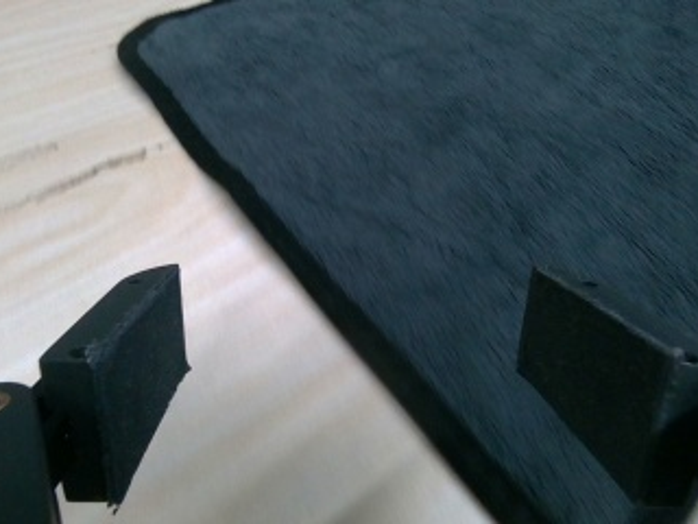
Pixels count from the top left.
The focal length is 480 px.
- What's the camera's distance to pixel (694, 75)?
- About 27.2 centimeters.
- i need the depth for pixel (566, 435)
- About 14.9 centimeters.
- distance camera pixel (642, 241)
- About 19.8 centimeters.
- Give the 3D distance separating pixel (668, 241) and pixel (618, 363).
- About 15.1 centimeters.
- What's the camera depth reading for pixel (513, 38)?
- About 27.3 centimeters.
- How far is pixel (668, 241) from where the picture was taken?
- About 19.9 centimeters.
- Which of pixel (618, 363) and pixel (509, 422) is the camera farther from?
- Pixel (509, 422).
